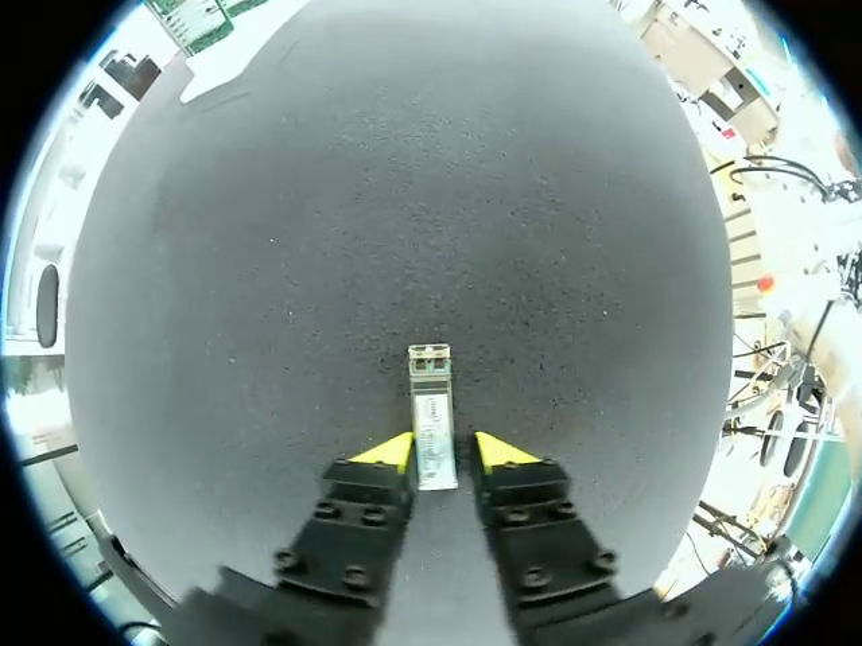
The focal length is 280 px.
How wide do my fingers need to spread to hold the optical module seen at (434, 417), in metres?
0.015 metres

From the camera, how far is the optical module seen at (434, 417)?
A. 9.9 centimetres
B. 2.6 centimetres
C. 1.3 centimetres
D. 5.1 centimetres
A

